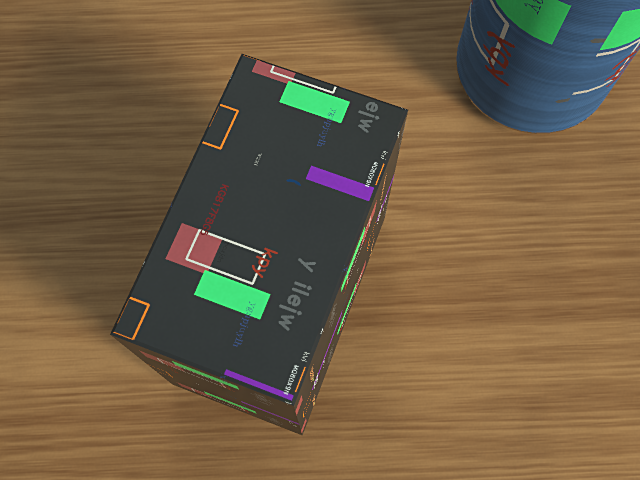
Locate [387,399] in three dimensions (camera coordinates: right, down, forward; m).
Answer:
(0.021, 0.049, 0.247)

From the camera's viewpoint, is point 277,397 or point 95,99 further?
point 95,99

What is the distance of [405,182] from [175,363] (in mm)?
117

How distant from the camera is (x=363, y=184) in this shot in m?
0.184

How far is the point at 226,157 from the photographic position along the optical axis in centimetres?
18.6

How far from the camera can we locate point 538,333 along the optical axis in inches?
9.95

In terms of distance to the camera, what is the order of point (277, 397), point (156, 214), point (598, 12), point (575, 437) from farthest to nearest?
point (156, 214) → point (575, 437) → point (598, 12) → point (277, 397)

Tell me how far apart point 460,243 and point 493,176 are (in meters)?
0.027

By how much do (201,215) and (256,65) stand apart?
0.131ft

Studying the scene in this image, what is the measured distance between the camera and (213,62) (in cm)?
28.3

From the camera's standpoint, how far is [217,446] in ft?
0.795

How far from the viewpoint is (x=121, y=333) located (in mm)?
174

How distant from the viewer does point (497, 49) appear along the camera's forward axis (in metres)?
0.239

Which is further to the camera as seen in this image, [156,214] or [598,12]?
[156,214]

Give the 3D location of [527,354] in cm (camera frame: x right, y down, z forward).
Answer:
(6.4, 3.6, 25.1)

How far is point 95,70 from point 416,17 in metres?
0.115

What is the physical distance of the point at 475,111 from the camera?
0.277 metres
